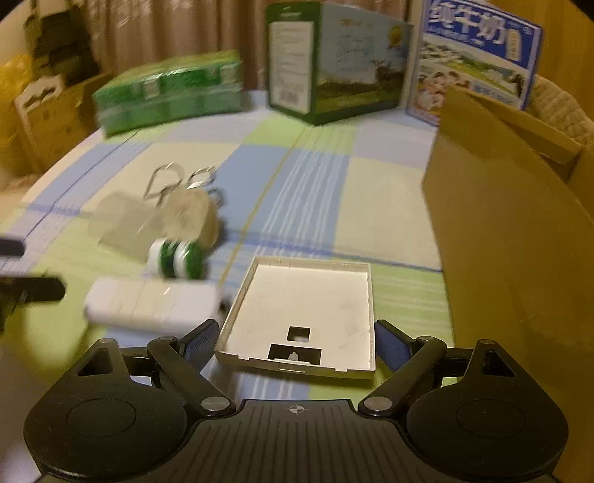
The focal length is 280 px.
Q: Of the white bar-shaped case at (152, 303) and the open cardboard box at (512, 230), is the latter farther from the camera?
A: no
Q: For this image, is the camera closer to the small green-and-white bottle at (175, 258) or not, when compared with the white tray at (304, 308)?
A: no
Q: How far from the camera would you say the spot at pixel (302, 52) is, in centimetres? Roughly is fine. Leave out the unit.
A: 33
